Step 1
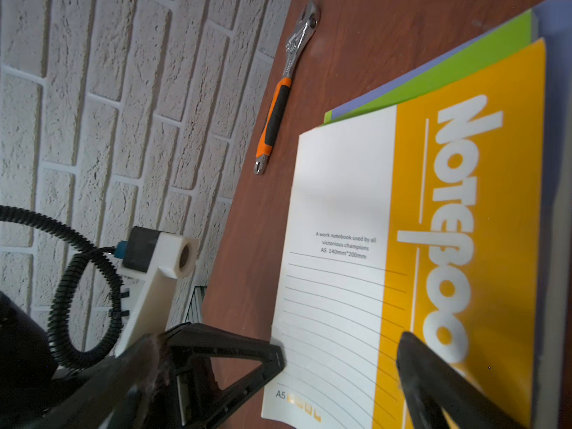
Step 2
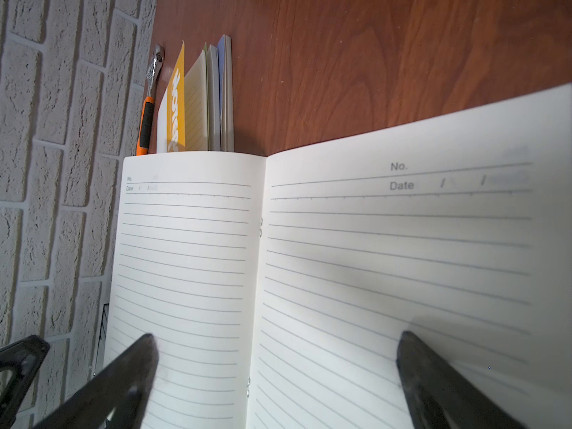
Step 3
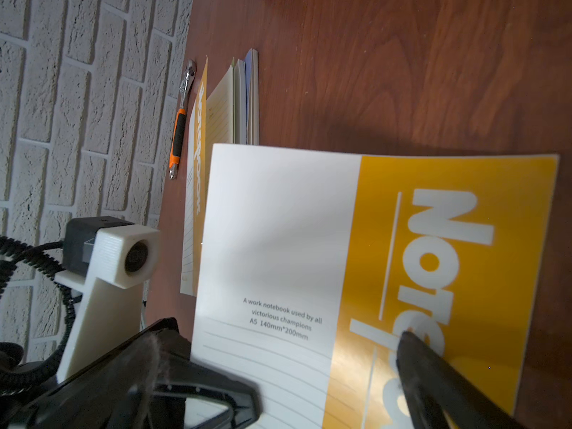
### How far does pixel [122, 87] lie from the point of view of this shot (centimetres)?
50 centimetres

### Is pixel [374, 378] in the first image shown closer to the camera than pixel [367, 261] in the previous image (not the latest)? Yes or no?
no

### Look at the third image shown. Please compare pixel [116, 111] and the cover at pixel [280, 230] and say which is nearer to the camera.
the cover at pixel [280, 230]

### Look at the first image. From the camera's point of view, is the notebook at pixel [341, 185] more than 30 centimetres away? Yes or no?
no

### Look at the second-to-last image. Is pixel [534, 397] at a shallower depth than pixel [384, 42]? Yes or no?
yes

